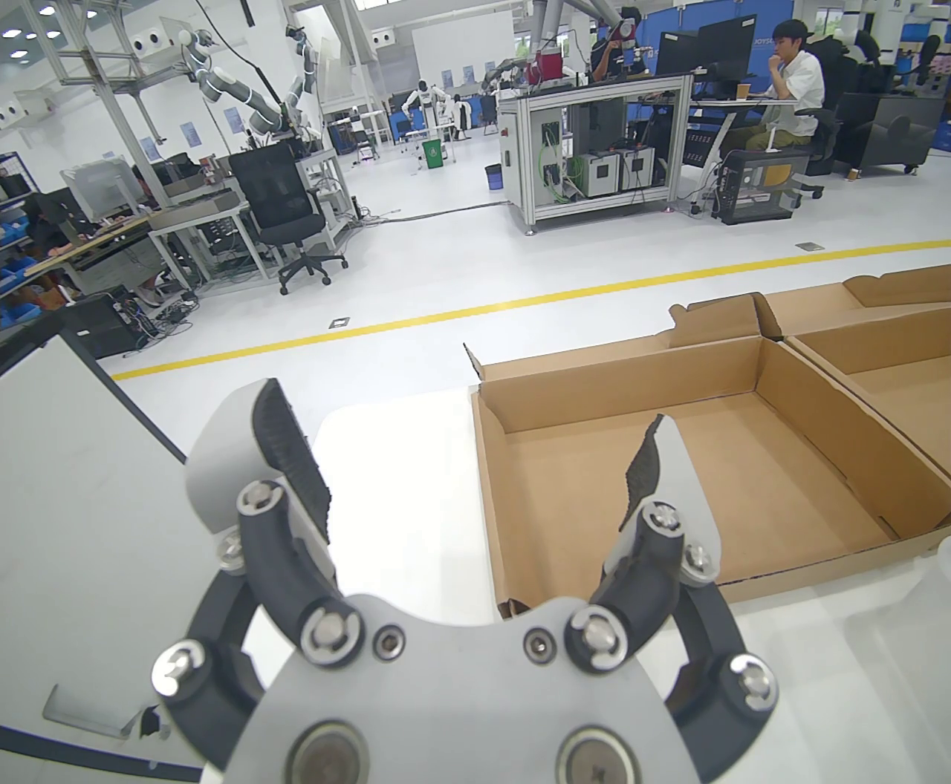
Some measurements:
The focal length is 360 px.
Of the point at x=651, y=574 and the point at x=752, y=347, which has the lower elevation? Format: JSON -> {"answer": "point at x=752, y=347"}
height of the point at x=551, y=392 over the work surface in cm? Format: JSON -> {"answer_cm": 5.0}
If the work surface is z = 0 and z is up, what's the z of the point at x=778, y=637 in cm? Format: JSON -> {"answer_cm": 1.8}
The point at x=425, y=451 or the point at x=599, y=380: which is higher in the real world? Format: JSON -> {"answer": "point at x=599, y=380"}
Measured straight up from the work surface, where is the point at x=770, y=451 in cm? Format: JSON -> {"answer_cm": 1.7}
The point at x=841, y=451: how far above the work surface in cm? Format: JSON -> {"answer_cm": 3.9}
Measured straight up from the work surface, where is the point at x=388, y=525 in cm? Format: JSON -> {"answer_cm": 0.0}
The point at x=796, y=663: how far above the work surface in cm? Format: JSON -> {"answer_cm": 1.8}
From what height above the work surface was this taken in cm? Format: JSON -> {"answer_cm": 31.6}
